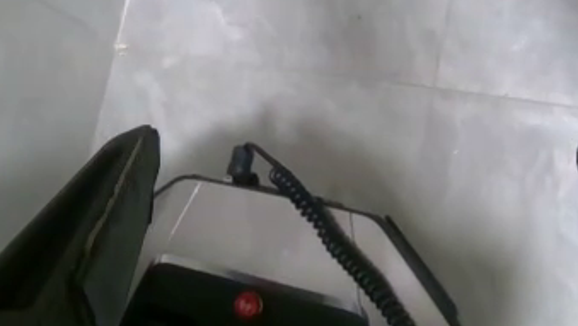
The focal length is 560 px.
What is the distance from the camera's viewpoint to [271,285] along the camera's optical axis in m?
0.575

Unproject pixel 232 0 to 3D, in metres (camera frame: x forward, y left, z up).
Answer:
(0.924, 0.091, 0.267)

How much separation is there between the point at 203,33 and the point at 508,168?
1.740 feet

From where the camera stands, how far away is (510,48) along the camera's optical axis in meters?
0.752

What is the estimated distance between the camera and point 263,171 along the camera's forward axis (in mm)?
669

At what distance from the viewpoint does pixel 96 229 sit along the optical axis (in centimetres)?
9.8

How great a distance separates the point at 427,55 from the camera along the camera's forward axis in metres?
0.795

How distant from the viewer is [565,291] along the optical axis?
0.687 metres

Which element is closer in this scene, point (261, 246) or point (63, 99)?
point (261, 246)

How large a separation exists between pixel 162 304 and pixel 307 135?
34.5 cm

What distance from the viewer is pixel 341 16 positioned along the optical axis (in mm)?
852

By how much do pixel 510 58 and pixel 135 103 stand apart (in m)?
0.603

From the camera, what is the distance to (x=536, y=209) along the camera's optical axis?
71.3 centimetres

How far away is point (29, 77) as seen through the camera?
33.70 inches

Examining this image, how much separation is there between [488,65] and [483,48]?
26 mm

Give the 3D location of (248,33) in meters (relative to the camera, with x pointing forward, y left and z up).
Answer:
(0.906, 0.064, 0.210)

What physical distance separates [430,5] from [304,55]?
0.204m

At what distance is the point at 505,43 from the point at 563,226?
261 millimetres

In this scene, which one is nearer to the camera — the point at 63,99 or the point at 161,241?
the point at 161,241

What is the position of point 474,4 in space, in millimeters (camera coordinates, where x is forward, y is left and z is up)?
(778, -267, 228)

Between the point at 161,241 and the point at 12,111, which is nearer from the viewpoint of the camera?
the point at 161,241
